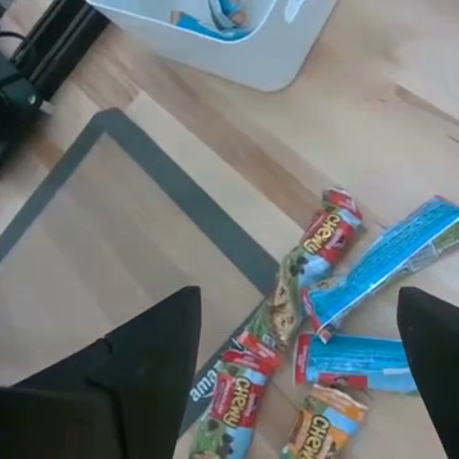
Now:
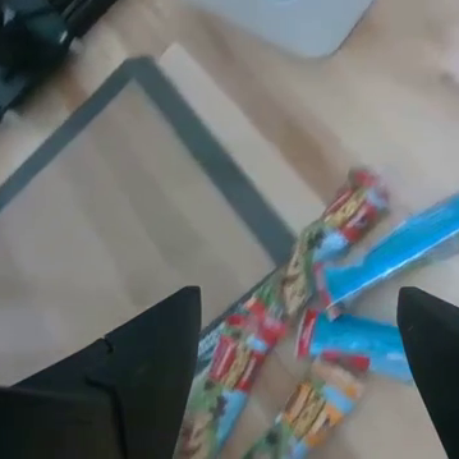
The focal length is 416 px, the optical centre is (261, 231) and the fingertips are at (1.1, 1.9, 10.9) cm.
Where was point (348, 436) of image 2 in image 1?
[356, 456]
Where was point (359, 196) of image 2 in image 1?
[334, 217]
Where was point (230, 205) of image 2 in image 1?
[212, 243]
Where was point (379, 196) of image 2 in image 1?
[353, 214]
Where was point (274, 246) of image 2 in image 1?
[259, 279]
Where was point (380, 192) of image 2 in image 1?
[353, 210]
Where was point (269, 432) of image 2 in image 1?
out of view
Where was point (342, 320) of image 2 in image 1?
[334, 341]
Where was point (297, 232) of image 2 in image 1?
[278, 260]
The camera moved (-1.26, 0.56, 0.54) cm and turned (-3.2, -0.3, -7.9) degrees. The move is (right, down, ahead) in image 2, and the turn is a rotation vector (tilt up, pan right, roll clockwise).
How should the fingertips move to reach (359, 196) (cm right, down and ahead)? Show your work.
Match in image 1: (334, 217)
Lens distortion: small
Without the rotation = (334, 217) rotated by (3.2, 0.3, 7.9) degrees = (339, 204)
Shift in x = 339 - 359 = -20 px
Pixels from centre = 339 - 261 = 78 px
Depth = (focal length × move right - pixels from centre × move ahead) / shift = (416 × (-1.26) - 78 × 0.54) / (-20) = (-524.16 - 42.12) / (-20) = -566.28 / (-20) = 28.3 cm
Right of the camera = (x - centre x) × depth / focal length = (359 - 261) × 28.3 / 416 = 6.7 cm
Down from the camera = (y - centre y) × depth / focal length = (196 - 231) × 28.3 / 416 = -2.4 cm
From the fingertips = (right, down, depth) - fingertips = (6.7, -2.4, 28.3) - (1.1, 1.9, 10.9) = (5.6, -4.3, 17.4) cm
Would the fingertips close on that exact spot? no
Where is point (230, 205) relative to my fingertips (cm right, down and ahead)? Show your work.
Match in image 1: (212, 243)
Lens distortion: small
Without the rotation = (212, 243) rotated by (3.2, 0.3, 7.9) degrees = (215, 213)
Shift in x = 215 - 230 = -15 px
Pixels from centre = 215 - 261 = -46 px
Depth = (focal length × move right - pixels from centre × move ahead) / shift = (416 × (-1.26) - (-46) × 0.54) / (-15) = (-524.16 - (-24.84)) / (-15) = -499.32 / (-15) = 33.3 cm
Right of the camera = (x - centre x) × depth / focal length = (230 - 261) × 33.3 / 416 = -2.5 cm
Down from the camera = (y - centre y) × depth / focal length = (205 - 231) × 33.3 / 416 = -2.1 cm
From the fingertips = (right, down, depth) - fingertips = (-2.5, -2.1, 33.3) - (1.1, 1.9, 10.9) = (-3.6, -4.0, 22.4) cm
Would the fingertips close on that exact spot? no
